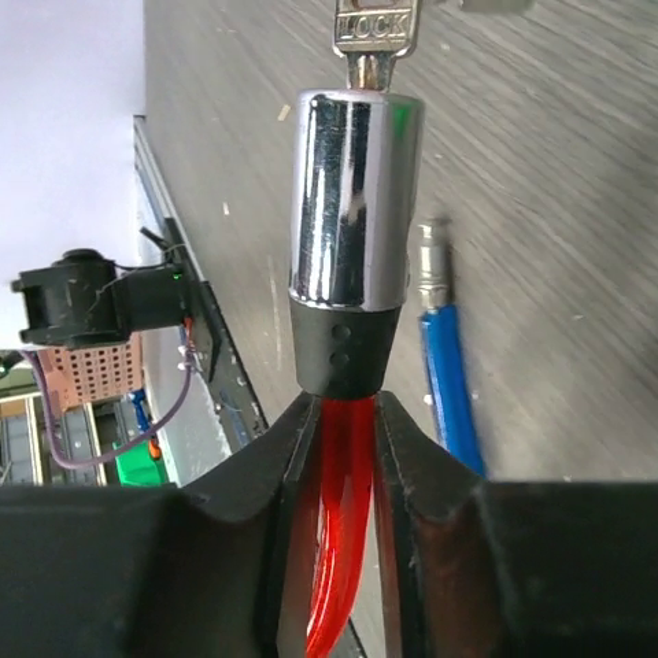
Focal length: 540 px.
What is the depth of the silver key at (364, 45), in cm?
10.3
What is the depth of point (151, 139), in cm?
65.4
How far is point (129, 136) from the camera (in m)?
0.747
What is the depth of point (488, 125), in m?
0.171
